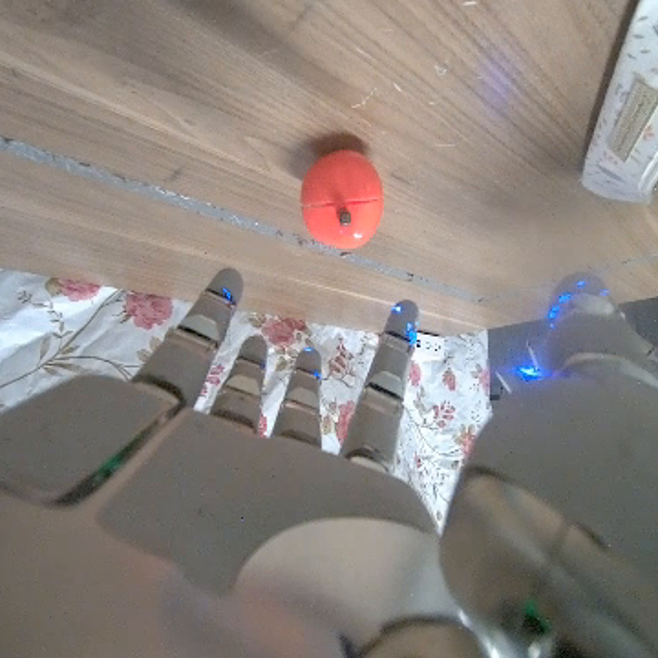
Input: Does the orange ball @ (342, 181) stretch wider than 4 cm?
Output: Yes.
